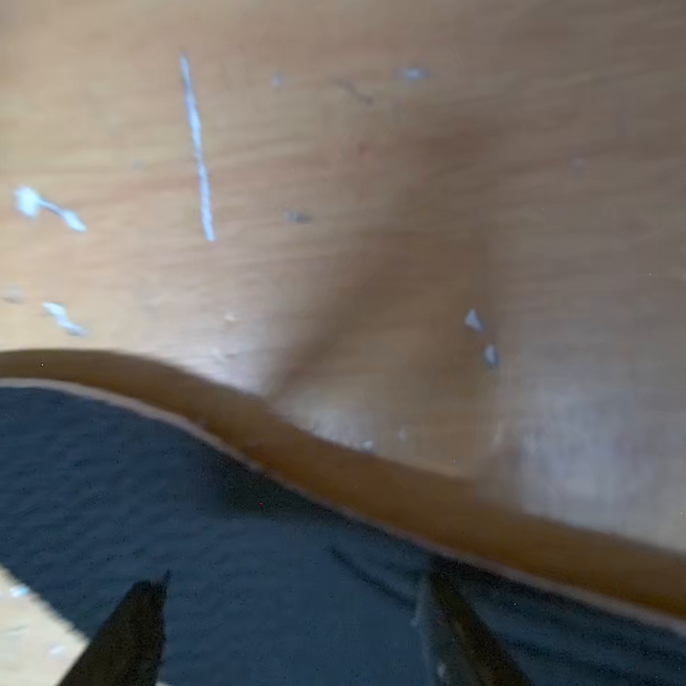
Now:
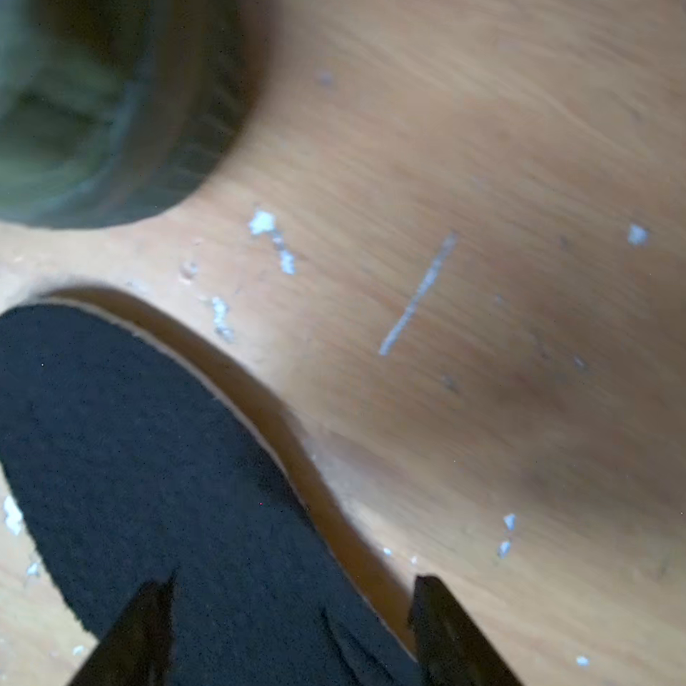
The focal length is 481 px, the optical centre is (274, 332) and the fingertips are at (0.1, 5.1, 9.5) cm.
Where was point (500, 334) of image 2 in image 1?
[307, 117]
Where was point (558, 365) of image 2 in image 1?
[392, 96]
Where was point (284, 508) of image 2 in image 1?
[230, 472]
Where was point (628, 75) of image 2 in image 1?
out of view
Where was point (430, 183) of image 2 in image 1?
[125, 23]
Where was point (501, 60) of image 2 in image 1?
out of view
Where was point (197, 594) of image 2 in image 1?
[215, 598]
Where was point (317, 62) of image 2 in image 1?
out of view
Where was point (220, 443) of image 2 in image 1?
[134, 441]
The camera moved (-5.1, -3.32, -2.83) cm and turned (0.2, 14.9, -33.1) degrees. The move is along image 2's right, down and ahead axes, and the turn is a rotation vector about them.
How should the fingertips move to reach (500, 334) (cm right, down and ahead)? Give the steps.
Same point in image 1: (307, 117)
Lens distortion: small
With the camera's turn undone = (307, 117) rotated by (-0.2, -14.9, 33.1) degrees = (299, 140)
Disparity in x = 299 - 500 = -201 px
Pixels from centre = 299 - 274 = 25 px
Depth = (focal length * move right - pixels from centre * move ahead) / disparity = (481 * (-5.1) - 25 * (-2.83)) / (-201) = (-2453.1 - (-70.75)) / (-201) = -2382.35 / (-201) = 11.9 cm
Right of the camera = (x - centre x) * depth / focal length = (500 - 274) * 11.9 / 481 = 5.6 cm
Down from the camera = (y - centre y) * depth / focal length = (334 - 332) * 11.9 / 481 = 0.0 cm
From the fingertips = (right, down, depth) - fingertips = (5.6, 0.0, 11.9) - (0.1, 5.1, 9.5) = (5.5, -5.1, 2.4) cm
Between the fingers? no
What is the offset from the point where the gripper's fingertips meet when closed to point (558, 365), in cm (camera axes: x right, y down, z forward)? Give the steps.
Same point in image 1: (392, 96)
Lens distortion: small
With the camera's turn undone = (392, 96) rotated by (-0.2, -14.9, 33.1) degrees = (373, 175)
Disparity in y = 175 - 365 = -190 px
Pixels from centre = 175 - 332 = -157 px
Depth = (focal length * move down - pixels from centre * move ahead) / disparity = (481 * (-3.32) - (-157) * (-2.83)) / (-190) = (-1596.92 - 444.31) / (-190) = -2041.23 / (-190) = 10.7 cm
Right of the camera = (x - centre x) * depth / focal length = (558 - 274) * 10.7 / 481 = 6.3 cm
Down from the camera = (y - centre y) * depth / focal length = (365 - 332) * 10.7 / 481 = 0.7 cm
From the fingertips = (right, down, depth) - fingertips = (6.3, 0.7, 10.7) - (0.1, 5.1, 9.5) = (6.2, -4.4, 1.2) cm
Between the fingers? no
